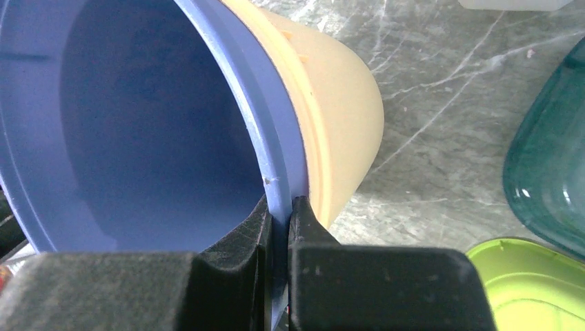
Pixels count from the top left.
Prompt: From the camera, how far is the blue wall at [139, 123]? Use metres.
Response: 0.268 m from the camera.

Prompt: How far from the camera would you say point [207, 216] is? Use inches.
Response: Roughly 11.0 in from the viewpoint.

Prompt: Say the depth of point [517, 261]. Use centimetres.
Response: Around 30.1 cm.

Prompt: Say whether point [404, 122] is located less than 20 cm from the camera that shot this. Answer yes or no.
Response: No.

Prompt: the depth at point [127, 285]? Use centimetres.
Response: I'd say 3.1 cm.

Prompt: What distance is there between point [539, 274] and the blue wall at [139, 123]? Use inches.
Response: Approximately 15.6 in.

